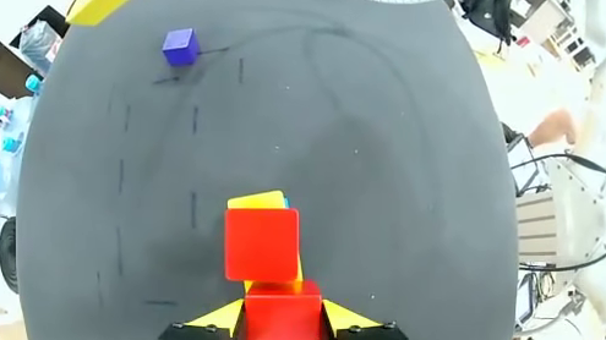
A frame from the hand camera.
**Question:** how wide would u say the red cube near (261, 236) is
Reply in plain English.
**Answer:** It's about 3.0 cm across.

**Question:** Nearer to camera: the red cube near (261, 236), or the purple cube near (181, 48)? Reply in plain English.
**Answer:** The nearer one is the red cube.

